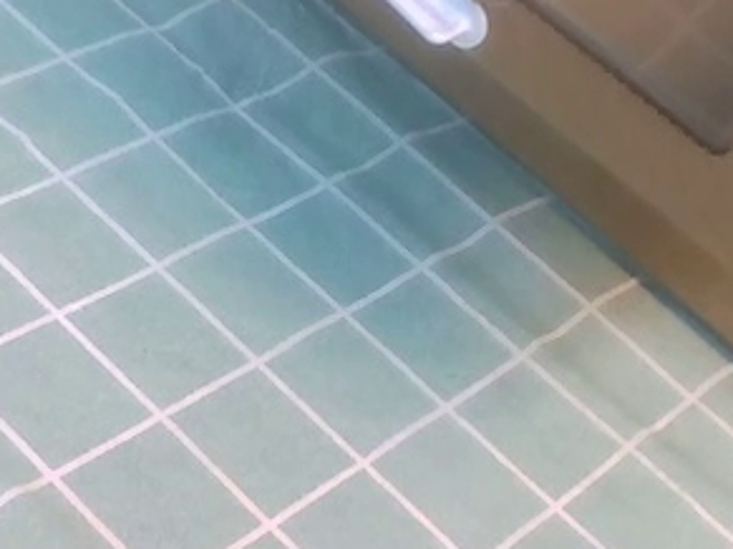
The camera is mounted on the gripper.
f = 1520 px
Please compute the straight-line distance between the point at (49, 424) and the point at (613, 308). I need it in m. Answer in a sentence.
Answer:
The distance is about 0.206 m.
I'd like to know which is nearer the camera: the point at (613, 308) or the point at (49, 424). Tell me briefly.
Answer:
the point at (49, 424)
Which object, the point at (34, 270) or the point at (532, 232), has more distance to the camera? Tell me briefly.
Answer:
the point at (532, 232)
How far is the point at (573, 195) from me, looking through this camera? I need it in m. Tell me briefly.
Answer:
Looks like 0.565 m.
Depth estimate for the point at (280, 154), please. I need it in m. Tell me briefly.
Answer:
Maybe 0.547 m.
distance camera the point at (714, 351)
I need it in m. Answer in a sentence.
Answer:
The point at (714, 351) sits about 0.535 m away.
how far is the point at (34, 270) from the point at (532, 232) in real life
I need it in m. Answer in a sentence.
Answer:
The distance is about 0.181 m.
